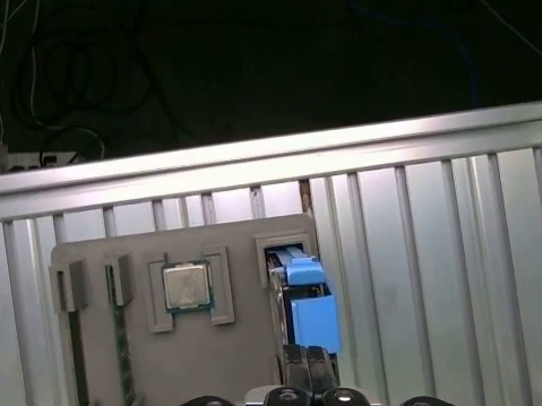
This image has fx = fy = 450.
What's the distance from my viewpoint to the spot at (200,183), in inches? A rough figure will do. Number only.
14

From the camera, how far is the spot at (32,101), in inches? A rough figure will do. Number only.
47

Give the depth of the spot at (260,286) relative to the camera. Measure in inches. A rough figure will do. Number only.
14

Assess if the spot at (442,291) is at a larger distance from the camera than the spot at (427,46). (Y/N)
N

